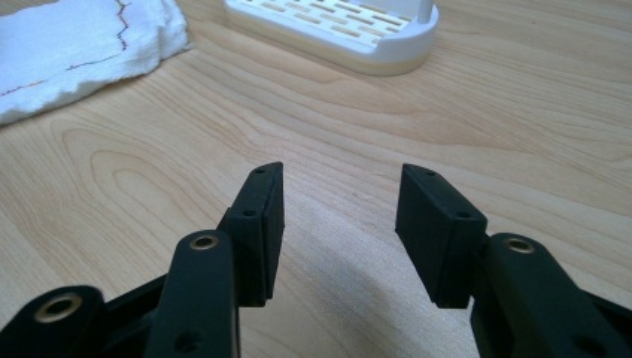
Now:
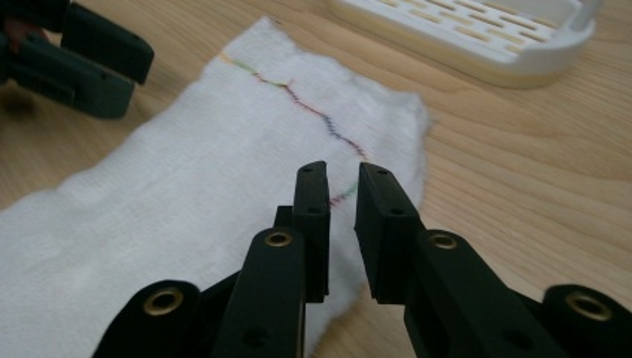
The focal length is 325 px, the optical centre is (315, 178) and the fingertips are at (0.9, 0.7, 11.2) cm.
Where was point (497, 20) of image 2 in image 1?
[369, 18]
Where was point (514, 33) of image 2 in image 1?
[381, 29]
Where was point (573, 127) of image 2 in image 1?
[426, 104]
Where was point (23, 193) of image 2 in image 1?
out of view
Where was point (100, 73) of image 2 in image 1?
out of view
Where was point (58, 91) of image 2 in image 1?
out of view
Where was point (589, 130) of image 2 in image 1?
[439, 106]
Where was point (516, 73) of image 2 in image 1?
[378, 62]
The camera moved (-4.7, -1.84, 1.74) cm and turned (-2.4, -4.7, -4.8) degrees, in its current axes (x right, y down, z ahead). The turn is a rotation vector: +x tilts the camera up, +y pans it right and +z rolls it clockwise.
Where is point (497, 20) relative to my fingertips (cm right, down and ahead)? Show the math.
Same point in image 1: (369, 18)
Lens distortion: small
With the camera's turn undone = (369, 18) rotated by (2.4, 4.7, 4.8) degrees = (413, 4)
Parallax in x = 413 - 497 = -84 px
Pixels from centre = 413 - 315 = 98 px
Depth = (focal length * move right - pixels from centre * move ahead) / parallax = (325 * (-4.7) - 98 * 1.74) / (-84) = (-1527.5 - 170.52) / (-84) = -1698.02 / (-84) = 20.2 cm
Right of the camera: about 11.4 cm
Down from the camera: about -10.0 cm
Offset = (right, down, depth) - fingertips = (11.4, -10.0, 20.2) - (0.9, 0.7, 11.2) = (10.5, -10.7, 9.0) cm
Between the fingers? no
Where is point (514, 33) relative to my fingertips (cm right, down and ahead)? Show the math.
Same point in image 1: (381, 29)
Lens distortion: small
With the camera's turn undone = (381, 29) rotated by (2.4, 4.7, 4.8) degrees = (424, 16)
Parallax in x = 424 - 514 = -90 px
Pixels from centre = 424 - 315 = 109 px
Depth = (focal length * move right - pixels from centre * move ahead) / parallax = (325 * (-4.7) - 109 * 1.74) / (-90) = (-1527.5 - 189.66) / (-90) = -1717.16 / (-90) = 19.1 cm
Right of the camera: about 11.9 cm
Down from the camera: about -8.6 cm
Offset = (right, down, depth) - fingertips = (11.9, -8.6, 19.1) - (0.9, 0.7, 11.2) = (11.0, -9.3, 7.9) cm
Between the fingers? no
